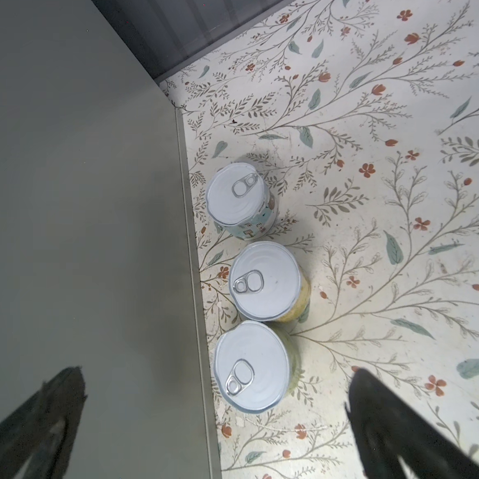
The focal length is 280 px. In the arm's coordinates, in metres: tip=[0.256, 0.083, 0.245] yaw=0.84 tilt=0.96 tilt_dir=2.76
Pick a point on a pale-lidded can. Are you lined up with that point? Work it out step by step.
Pale-lidded can: pixel (242, 206)
Spot straight below the gripper: (312, 364)
Error right in the picture: about -0.047 m
Error up in the picture: about 0.156 m
Picture right, in the arm's axes = (cos(yaw), sin(yaw)) = (cos(0.84), sin(0.84)) = (0.667, 0.745)
Picture up, in the arm's axes = (-sin(yaw), cos(yaw)) = (-0.745, 0.667)
Move = error right * picture right + error up * picture up = -0.047 * (0.667, 0.745) + 0.156 * (-0.745, 0.667) = (-0.148, 0.069) m
Goal = tip + move = (0.256, 0.083) + (-0.148, 0.069) = (0.108, 0.152) m
Distance to move = sqrt((-0.148)^2 + 0.069^2) = 0.163 m
Lined up (within 0.02 m)? 0.163 >= 0.02, so no
